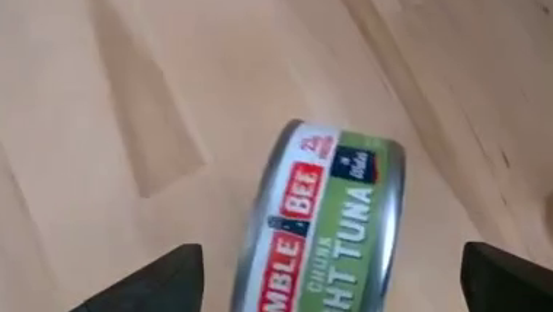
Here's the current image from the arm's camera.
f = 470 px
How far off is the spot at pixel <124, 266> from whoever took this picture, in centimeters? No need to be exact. 20
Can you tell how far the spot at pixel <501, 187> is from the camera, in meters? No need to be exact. 0.18
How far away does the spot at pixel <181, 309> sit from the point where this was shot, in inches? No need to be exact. 3
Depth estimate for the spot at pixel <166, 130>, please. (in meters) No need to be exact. 0.21
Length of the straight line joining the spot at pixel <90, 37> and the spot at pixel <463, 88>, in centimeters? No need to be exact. 16
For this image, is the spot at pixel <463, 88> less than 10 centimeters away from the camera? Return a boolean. False
